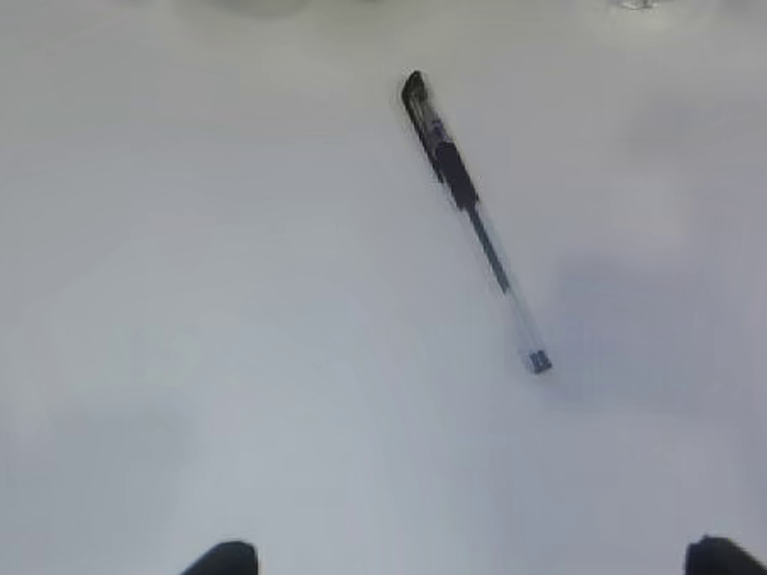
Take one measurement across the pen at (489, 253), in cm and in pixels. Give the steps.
Actual size ≈ 14.9 cm
Edges: (407, 79), (545, 370)
Size in pixels = √((545 − 407)² + (370 − 79)²) = 322 px
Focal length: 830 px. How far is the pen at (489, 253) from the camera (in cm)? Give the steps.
Depth = focal length × actual size / size in pixels = 830 × 14.9 / 322 = 38.4 cm
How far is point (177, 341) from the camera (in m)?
0.363
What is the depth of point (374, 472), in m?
0.357
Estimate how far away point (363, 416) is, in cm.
36.1
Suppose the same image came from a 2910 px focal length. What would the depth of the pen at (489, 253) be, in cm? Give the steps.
Depth = focal length × actual size / size in pixels = 2910 × 14.9 / 322 = 134.7 cm
